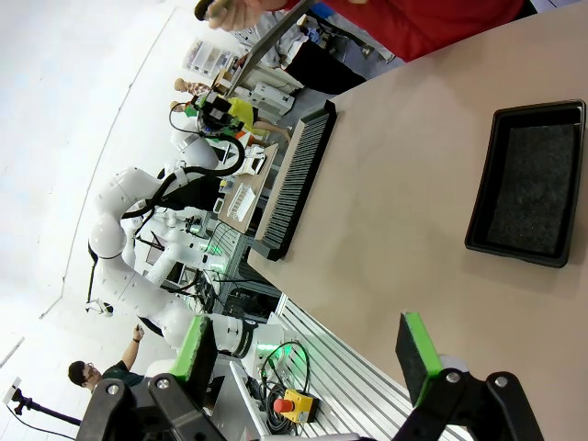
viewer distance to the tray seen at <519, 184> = 32.5 centimeters
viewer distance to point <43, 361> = 280.0 centimeters
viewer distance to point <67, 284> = 431.7 centimeters
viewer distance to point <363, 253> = 58.9 centimeters
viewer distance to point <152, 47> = 422.9 centimeters
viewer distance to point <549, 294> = 26.0 centimeters
